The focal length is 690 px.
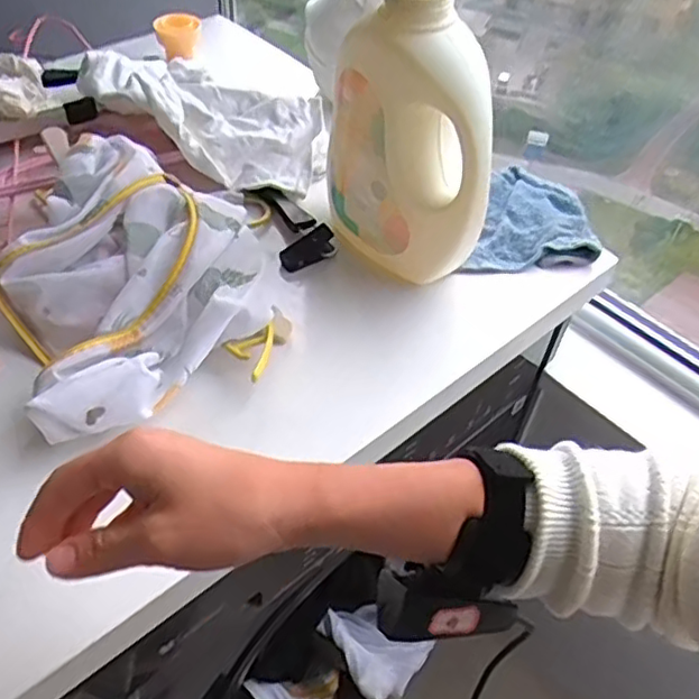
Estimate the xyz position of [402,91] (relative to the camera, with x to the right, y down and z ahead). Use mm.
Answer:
(41, -201, 535)

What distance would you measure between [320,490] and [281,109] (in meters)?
0.556

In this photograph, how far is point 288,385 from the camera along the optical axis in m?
0.574

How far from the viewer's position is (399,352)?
2.014 ft

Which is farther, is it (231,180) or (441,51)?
(231,180)

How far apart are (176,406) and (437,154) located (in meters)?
0.291

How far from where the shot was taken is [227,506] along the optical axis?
0.296 metres

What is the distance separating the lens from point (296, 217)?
2.297 ft

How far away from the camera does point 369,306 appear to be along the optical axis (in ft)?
2.074

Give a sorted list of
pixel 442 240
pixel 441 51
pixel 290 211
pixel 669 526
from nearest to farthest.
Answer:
pixel 669 526
pixel 441 51
pixel 442 240
pixel 290 211

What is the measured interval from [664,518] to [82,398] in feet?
1.230

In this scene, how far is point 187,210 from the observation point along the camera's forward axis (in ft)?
1.977

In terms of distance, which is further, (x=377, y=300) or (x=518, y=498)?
(x=377, y=300)

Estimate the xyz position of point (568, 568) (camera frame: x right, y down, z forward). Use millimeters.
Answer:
(103, 103, 327)

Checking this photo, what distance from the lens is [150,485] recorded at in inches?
11.95

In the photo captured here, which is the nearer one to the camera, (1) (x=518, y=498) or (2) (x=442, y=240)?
(1) (x=518, y=498)

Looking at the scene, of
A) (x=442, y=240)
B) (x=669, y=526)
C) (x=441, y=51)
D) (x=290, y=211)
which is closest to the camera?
(x=669, y=526)

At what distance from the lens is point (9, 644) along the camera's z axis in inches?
16.84

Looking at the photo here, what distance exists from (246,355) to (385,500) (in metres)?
0.268

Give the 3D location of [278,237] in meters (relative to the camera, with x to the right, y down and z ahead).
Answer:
(-0.074, -0.118, 0.723)

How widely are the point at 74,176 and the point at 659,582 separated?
0.546m

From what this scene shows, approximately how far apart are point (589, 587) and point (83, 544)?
0.234 meters

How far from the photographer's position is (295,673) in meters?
0.911
